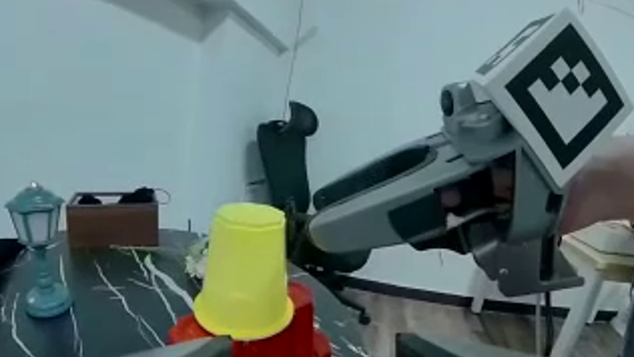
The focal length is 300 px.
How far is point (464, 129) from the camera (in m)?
0.164
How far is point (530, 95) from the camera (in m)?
0.118
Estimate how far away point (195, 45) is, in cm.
112.1
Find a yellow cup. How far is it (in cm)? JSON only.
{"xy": [245, 301], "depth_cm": 18.7}
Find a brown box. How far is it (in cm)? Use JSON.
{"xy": [97, 227], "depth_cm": 57.3}
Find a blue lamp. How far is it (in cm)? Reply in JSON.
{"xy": [35, 209], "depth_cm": 31.6}
